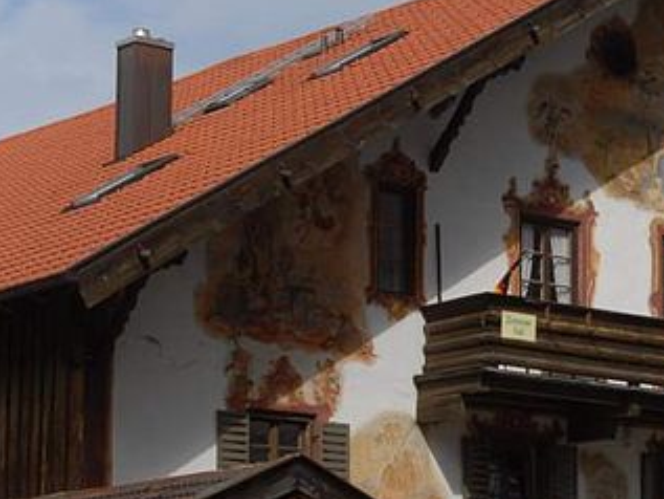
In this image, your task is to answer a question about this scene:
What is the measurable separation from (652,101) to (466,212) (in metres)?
3.76

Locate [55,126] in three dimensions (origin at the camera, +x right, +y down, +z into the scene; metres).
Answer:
(-4.41, -1.95, 43.14)

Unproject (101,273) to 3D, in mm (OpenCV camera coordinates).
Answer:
(-2283, 243, 26719)

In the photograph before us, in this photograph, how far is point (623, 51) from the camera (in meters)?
34.4

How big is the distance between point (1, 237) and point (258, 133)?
11.3 feet

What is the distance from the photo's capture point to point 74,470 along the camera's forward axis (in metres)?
27.9

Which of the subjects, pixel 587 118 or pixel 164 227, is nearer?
pixel 164 227

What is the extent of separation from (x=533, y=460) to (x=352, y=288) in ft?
11.5

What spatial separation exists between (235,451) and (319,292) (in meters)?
2.23

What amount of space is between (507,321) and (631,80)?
520cm

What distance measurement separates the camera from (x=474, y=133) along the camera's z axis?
106 feet

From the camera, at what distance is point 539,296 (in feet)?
108

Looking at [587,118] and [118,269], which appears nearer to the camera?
[118,269]

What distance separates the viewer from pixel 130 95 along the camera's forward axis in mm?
34603

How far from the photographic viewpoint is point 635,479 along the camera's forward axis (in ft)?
110

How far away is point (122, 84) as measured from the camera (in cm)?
3455

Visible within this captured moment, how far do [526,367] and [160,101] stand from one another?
6.98m

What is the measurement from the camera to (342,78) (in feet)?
108

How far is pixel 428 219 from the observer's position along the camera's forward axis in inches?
1248

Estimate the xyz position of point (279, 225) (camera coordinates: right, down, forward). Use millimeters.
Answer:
(-588, -270, 30189)
